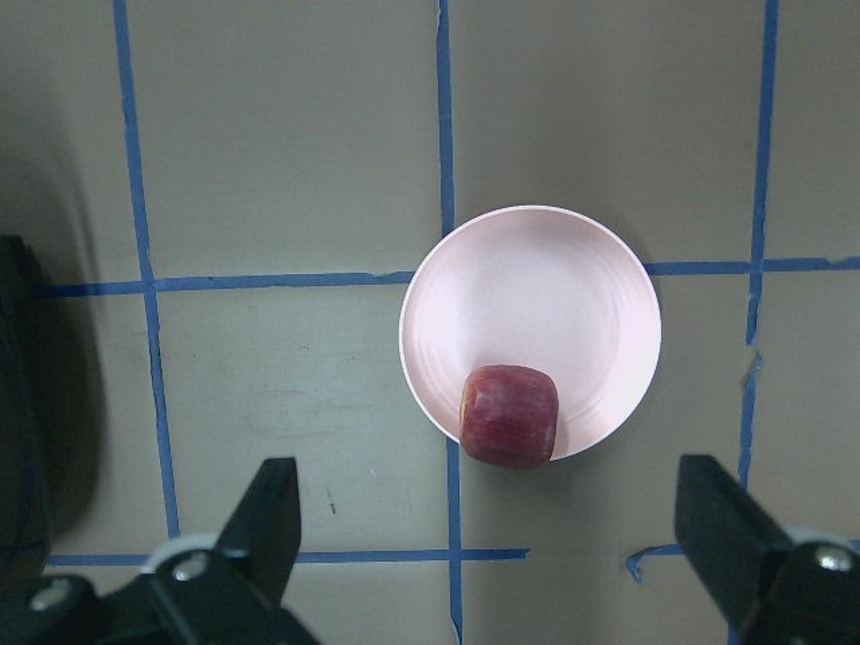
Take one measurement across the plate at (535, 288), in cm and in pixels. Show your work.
Actual size ≈ 19.4 cm
Edge pixels: (403, 304), (657, 352)
Apparent size = √((657 - 403)² + (352 - 304)²) = 258 px
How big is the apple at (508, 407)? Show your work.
Actual size ≈ 7.2 cm
Edge pixels: (503, 466), (513, 365)
Apparent size = √((513 - 503)² + (466 - 365)²) = 101 px
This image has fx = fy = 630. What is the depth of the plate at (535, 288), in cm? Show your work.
Distance = focal length · actual size / apparent size = 630 · 19.4 / 258 = 47.4 cm
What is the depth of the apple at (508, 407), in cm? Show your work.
Distance = focal length · actual size / apparent size = 630 · 7.2 / 101 = 44.9 cm
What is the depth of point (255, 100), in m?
0.468
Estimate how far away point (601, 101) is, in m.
0.465
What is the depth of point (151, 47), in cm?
46.2
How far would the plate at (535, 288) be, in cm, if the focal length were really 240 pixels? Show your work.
Distance = focal length · actual size / apparent size = 240 · 19.4 / 258 = 18.0 cm
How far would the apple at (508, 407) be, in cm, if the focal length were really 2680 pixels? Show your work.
Distance = focal length · actual size / apparent size = 2680 · 7.2 / 101 = 191.0 cm
